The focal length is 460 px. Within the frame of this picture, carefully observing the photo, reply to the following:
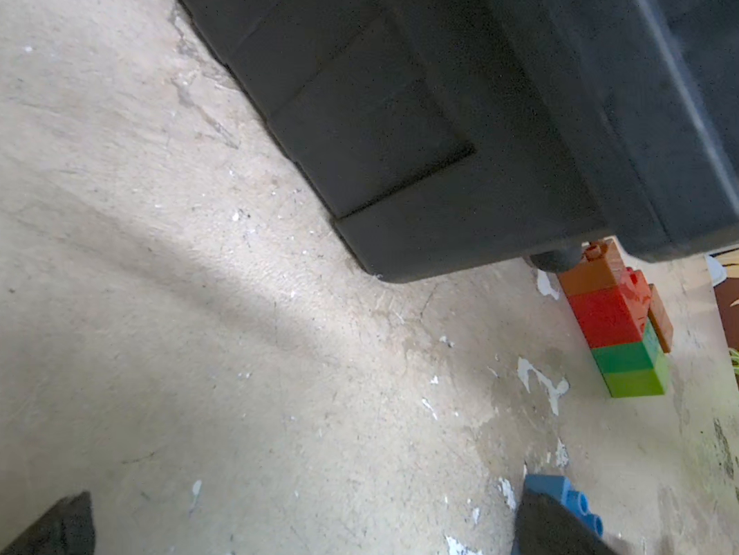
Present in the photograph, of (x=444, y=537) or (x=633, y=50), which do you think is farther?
(x=444, y=537)

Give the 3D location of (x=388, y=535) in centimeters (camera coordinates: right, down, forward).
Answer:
(0.5, 8.4, 16.8)

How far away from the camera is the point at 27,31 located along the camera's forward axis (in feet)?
0.367

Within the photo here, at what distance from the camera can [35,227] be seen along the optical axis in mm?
104

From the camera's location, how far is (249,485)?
132mm

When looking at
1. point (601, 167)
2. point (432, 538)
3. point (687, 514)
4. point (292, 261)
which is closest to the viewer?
point (601, 167)

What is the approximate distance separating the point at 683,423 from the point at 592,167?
446 millimetres

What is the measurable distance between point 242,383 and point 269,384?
0.033 feet

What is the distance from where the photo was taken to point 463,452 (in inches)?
8.32

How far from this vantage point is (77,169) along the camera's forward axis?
0.114 meters

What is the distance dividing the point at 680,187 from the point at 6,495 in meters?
0.156

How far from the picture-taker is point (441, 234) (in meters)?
0.156

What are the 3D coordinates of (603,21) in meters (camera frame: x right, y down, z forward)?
(0.045, -0.047, 0.096)

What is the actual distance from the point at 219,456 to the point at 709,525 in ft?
1.573

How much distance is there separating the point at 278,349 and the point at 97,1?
11.5cm

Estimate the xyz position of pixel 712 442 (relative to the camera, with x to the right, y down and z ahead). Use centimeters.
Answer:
(34.2, 15.5, 52.9)

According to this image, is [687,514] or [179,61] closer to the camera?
[179,61]

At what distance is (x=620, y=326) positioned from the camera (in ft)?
1.079

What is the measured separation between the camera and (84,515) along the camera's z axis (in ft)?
0.287

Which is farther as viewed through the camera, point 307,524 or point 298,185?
point 298,185

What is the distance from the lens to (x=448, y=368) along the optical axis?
0.218 metres

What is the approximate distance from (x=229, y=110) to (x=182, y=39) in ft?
0.087

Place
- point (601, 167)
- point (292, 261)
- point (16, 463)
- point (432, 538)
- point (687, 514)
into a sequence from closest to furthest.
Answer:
point (16, 463) < point (601, 167) < point (292, 261) < point (432, 538) < point (687, 514)
